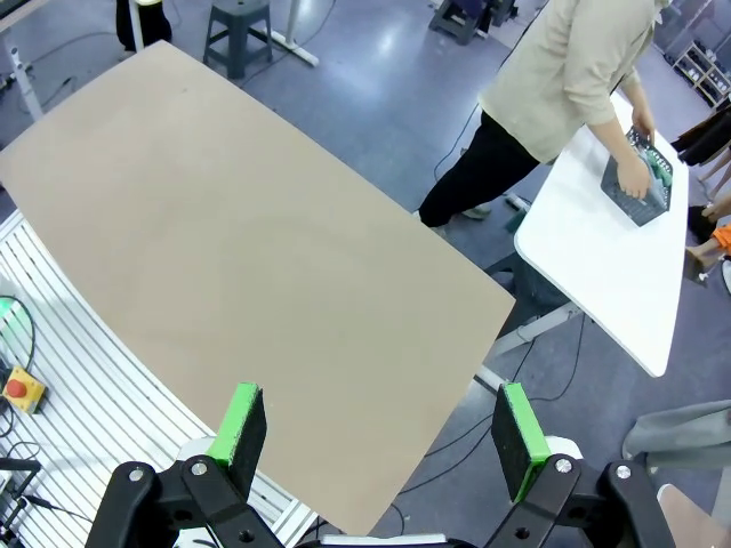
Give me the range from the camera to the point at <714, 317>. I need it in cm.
Roughly 241.2 cm
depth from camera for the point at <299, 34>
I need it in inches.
Roughly 94.9 in
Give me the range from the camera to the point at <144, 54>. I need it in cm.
Roughly 91.7 cm
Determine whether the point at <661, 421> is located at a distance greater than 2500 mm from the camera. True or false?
False
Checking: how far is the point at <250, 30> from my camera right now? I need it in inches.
Roughly 81.0 in
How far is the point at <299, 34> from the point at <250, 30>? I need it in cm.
Roughly 46.1 cm
